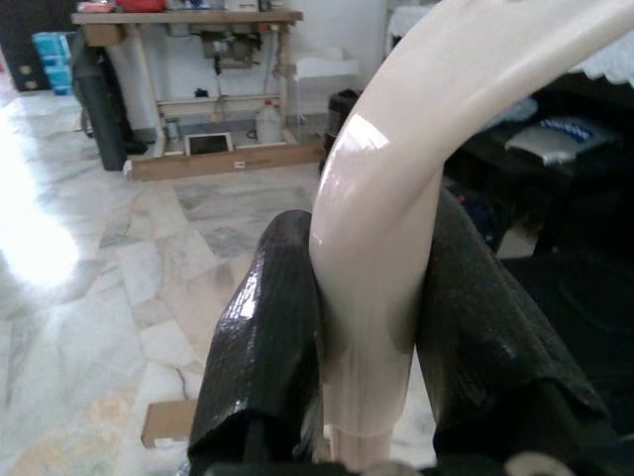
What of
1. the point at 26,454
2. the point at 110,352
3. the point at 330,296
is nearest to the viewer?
the point at 330,296

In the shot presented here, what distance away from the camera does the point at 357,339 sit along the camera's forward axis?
73 mm

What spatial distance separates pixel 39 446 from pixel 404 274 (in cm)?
107.9

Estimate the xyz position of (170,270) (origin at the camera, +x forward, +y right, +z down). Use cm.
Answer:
(133.9, -48.9, 13.5)

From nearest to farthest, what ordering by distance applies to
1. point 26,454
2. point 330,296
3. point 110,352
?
point 330,296 → point 26,454 → point 110,352

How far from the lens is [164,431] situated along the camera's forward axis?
836 mm

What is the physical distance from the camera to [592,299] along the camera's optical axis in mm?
868

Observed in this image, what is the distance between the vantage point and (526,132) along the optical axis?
1099mm

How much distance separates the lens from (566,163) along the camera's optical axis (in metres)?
0.98

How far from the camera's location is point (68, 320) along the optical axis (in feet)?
3.74

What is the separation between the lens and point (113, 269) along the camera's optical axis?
52.87 inches

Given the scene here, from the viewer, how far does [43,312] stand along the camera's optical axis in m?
1.17

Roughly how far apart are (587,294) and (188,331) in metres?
0.99

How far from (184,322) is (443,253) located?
116.9 cm

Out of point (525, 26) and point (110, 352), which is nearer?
point (525, 26)

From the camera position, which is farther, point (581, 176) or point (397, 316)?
point (581, 176)

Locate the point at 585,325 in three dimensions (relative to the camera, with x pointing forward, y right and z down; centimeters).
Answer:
(81.0, 54.3, 19.5)

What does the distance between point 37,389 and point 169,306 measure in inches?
14.27

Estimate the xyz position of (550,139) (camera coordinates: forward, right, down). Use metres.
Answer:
(1.050, 0.609, -0.236)

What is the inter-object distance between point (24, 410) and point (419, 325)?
1146mm

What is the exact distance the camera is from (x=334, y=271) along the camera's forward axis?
66 millimetres

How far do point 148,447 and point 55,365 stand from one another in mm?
366
